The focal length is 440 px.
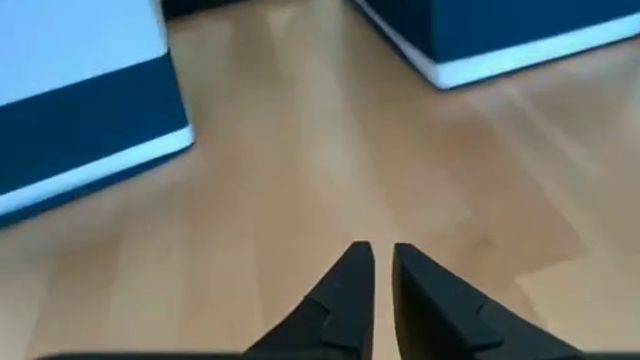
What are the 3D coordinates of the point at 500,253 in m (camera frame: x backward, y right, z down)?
(-0.274, 0.116, 0.047)

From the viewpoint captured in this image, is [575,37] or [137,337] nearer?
[137,337]

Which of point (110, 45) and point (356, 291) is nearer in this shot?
point (356, 291)

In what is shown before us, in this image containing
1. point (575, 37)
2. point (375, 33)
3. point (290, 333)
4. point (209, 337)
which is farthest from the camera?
point (375, 33)

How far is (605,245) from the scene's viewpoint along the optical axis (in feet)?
0.863

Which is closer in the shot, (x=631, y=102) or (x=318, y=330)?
(x=318, y=330)

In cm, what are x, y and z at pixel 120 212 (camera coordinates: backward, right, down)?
(-37.8, -16.8, 2.8)

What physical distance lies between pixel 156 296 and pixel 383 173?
7.47 inches

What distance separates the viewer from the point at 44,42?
0.290 meters

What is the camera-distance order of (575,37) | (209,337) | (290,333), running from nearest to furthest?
(290,333)
(209,337)
(575,37)

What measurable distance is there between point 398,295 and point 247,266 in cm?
22.4

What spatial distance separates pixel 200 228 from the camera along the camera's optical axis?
1.132 ft

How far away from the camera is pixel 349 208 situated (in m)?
0.330

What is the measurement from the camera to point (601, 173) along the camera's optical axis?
0.307 m

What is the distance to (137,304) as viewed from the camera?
30.0 centimetres

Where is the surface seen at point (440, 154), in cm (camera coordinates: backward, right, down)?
(-35.5, 9.9, -2.1)

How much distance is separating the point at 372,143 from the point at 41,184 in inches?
10.64

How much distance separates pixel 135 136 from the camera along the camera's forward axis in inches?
14.34

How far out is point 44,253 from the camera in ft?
1.174

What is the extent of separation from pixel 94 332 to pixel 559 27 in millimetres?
432

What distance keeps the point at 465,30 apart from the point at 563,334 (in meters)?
0.238

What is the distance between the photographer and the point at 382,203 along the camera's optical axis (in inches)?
12.88

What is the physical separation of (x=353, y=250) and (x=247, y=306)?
20.2 centimetres
